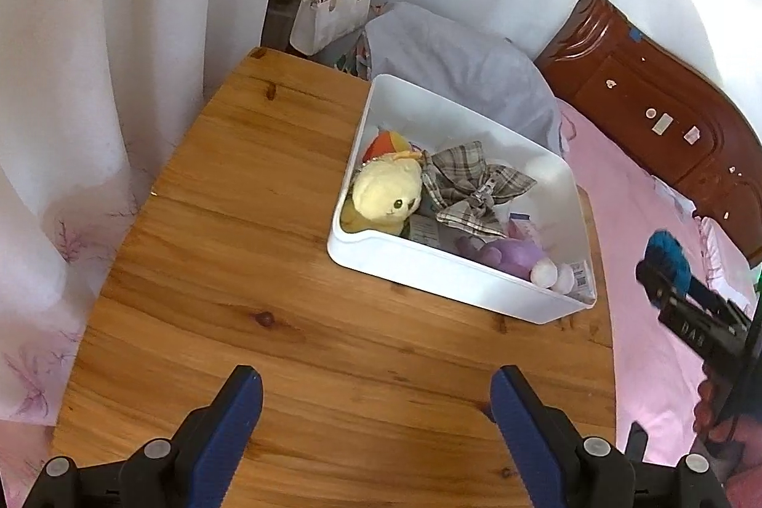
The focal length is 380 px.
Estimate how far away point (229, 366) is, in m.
0.313
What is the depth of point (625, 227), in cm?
83.0
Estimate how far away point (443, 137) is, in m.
0.481
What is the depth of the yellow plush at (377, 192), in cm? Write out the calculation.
Physical size ≈ 6.9 cm
Endpoints: (351, 191), (420, 196)
Size in pixels = √((420 - 351)² + (196 - 191)²) = 69 px
Depth = focal length · physical size / size in pixels = 380 · 6.9 / 69 = 38.0 cm
